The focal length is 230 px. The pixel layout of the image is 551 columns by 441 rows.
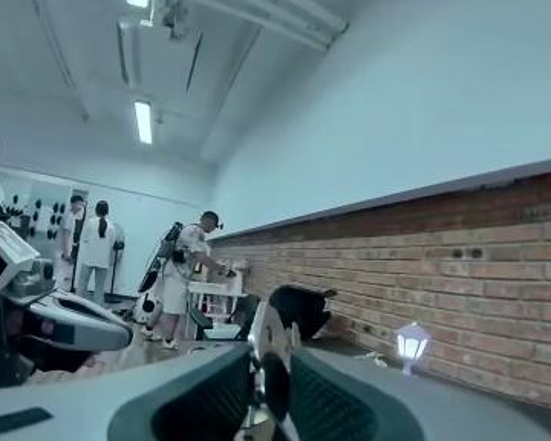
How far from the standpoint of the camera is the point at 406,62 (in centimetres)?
87.0

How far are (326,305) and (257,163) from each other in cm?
161.9

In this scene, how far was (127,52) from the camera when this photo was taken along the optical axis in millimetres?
1639

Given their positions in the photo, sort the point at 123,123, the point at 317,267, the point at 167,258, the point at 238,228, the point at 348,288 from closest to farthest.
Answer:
the point at 348,288
the point at 317,267
the point at 167,258
the point at 238,228
the point at 123,123

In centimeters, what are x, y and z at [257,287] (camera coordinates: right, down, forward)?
(-16.2, 61.9, 208.9)

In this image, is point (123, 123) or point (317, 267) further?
point (123, 123)

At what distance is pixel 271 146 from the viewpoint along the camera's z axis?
2.12m

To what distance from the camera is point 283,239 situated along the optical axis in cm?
183.4

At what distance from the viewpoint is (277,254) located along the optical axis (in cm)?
188.3

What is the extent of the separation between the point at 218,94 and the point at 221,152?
1398 mm

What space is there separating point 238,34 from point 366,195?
2102 millimetres

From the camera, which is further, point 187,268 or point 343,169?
point 187,268

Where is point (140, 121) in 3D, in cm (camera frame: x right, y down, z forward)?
(-189.6, -142.0, 288.0)

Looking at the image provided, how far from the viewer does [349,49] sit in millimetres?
1276

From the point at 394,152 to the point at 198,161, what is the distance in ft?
13.78

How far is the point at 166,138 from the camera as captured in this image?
12.810ft

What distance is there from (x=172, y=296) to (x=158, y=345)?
638 mm

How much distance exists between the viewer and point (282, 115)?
6.667ft

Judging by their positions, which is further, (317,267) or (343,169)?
(317,267)

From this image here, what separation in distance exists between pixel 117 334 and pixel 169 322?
7.817 ft

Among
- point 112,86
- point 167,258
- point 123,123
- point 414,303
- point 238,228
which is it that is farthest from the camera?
point 123,123

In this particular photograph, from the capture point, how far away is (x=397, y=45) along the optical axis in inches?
36.48

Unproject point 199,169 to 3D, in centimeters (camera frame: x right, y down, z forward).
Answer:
(-150.0, -103.2, 444.7)
